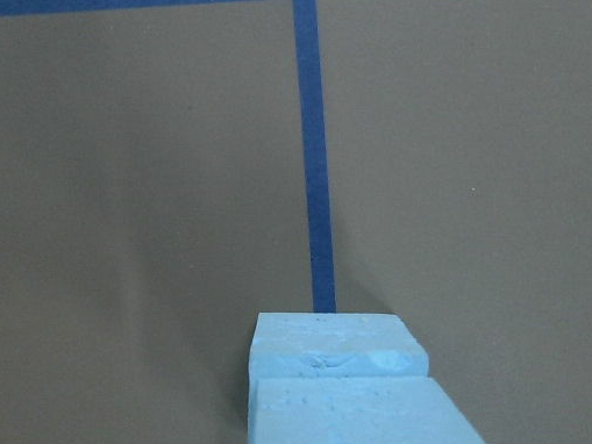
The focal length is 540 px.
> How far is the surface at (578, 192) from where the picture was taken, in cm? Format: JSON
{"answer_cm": 23.9}
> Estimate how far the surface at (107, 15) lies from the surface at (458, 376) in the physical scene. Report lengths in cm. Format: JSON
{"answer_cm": 22.1}
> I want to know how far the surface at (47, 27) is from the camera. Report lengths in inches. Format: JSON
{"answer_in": 9.1}
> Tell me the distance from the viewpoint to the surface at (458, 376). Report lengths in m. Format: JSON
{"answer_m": 0.245}
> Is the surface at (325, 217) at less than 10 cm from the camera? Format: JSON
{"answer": false}
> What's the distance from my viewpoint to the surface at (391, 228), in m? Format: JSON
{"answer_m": 0.240}
